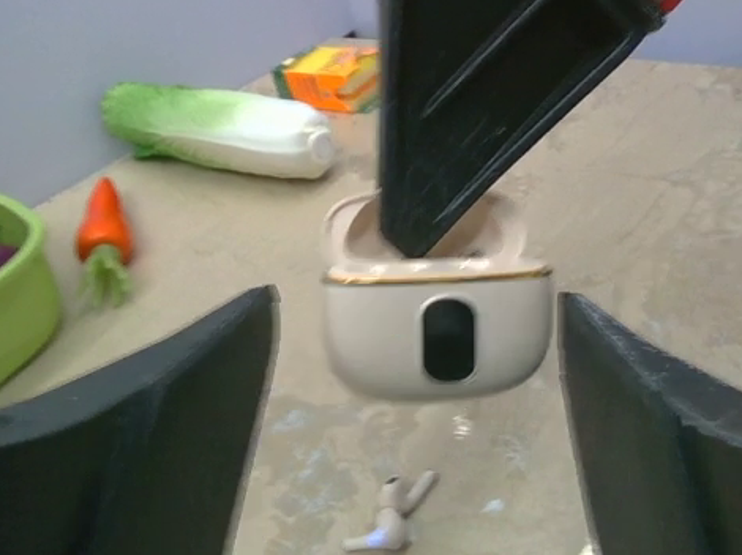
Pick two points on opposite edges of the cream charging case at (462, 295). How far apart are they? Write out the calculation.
Real span ≈ 5.1 cm
Opposite edges: (323, 299), (555, 294)
Span in pixels = √((555 − 323)² + (299 − 294)²) = 232 px
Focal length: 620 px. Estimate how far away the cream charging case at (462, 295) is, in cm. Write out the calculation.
Depth = focal length × real span ÷ span in pixels = 620 × 5.1 ÷ 232 = 13.6 cm
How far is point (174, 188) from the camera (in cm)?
61.8
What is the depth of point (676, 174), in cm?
49.6
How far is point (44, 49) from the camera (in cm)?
62.2
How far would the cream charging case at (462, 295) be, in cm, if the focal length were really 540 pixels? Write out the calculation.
Depth = focal length × real span ÷ span in pixels = 540 × 5.1 ÷ 232 = 11.9 cm
